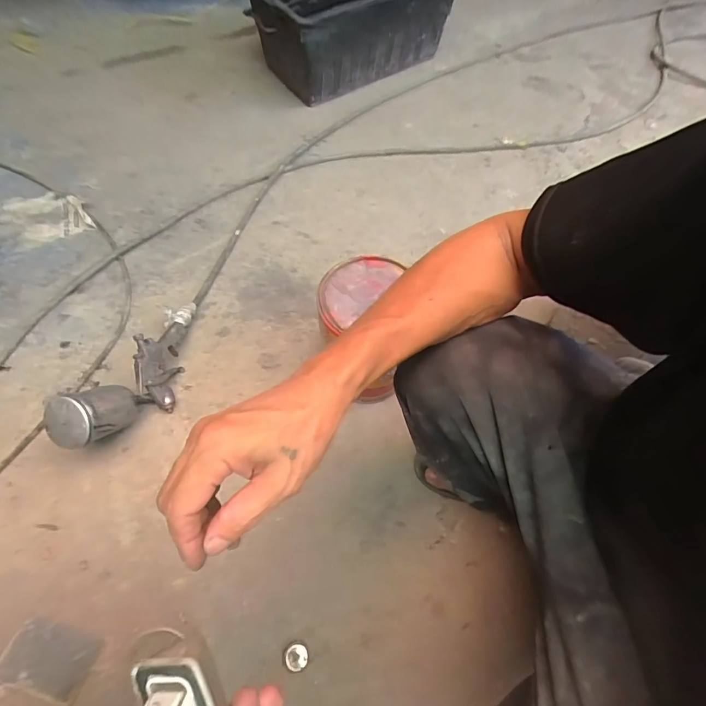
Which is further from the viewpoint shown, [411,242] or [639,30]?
[639,30]

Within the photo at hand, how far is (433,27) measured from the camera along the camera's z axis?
0.881m

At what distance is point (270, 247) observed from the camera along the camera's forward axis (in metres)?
0.898

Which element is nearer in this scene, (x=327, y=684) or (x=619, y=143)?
(x=327, y=684)

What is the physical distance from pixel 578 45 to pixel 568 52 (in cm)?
4.2

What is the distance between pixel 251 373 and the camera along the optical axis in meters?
0.774

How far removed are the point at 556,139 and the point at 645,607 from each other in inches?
40.37

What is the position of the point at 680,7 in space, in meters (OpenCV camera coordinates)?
(0.860, -0.909, 1.080)

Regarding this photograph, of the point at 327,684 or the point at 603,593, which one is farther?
the point at 327,684

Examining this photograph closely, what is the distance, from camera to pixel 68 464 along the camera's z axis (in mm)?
670

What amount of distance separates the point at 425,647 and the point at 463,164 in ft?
3.099

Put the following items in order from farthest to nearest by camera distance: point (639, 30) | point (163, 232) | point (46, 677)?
point (639, 30) → point (163, 232) → point (46, 677)

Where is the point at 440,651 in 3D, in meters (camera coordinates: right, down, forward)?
(0.122, 0.419, 0.575)

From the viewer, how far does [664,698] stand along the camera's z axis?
0.902 feet

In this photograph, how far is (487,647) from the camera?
575 millimetres

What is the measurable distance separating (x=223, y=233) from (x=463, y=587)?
814mm

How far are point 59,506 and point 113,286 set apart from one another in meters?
0.425

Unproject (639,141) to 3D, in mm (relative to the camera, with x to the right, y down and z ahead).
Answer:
(663, -490, 952)

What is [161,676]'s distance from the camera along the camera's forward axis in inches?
7.00

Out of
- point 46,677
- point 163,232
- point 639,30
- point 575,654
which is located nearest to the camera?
point 575,654

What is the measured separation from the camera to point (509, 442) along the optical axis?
33.5 centimetres

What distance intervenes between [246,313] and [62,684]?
2.017ft

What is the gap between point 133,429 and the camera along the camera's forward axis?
70.4 cm
